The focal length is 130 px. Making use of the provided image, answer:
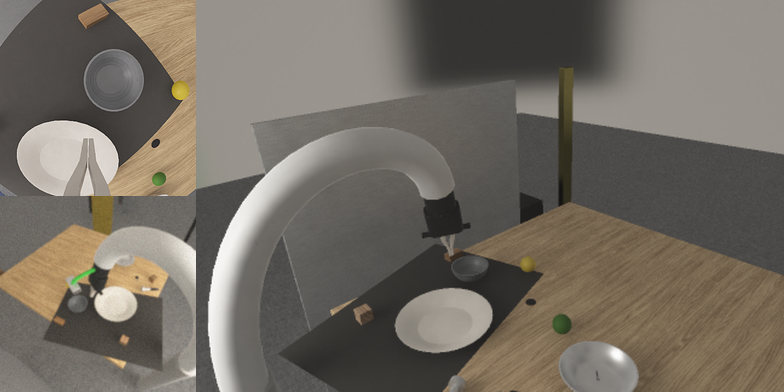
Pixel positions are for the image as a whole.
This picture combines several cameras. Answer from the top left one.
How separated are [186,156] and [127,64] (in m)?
0.339

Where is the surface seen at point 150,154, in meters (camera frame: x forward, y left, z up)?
(0.274, -0.129, -0.134)

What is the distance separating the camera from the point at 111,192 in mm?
284

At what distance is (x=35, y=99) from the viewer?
0.694 ft

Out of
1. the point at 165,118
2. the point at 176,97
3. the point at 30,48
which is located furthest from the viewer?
the point at 165,118

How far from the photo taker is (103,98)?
0.710 feet

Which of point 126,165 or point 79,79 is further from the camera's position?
point 126,165

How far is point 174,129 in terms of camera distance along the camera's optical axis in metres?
0.271

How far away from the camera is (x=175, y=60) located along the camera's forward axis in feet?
0.780

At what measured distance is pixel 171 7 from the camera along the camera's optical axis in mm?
214

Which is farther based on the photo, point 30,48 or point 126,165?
point 126,165

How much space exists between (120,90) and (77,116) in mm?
90

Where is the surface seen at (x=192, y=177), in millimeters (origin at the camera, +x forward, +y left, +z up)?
(346, -381, -311)

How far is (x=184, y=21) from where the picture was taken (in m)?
0.224

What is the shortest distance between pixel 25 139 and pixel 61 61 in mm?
154

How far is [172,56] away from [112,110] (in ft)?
0.579

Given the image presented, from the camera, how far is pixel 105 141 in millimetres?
223
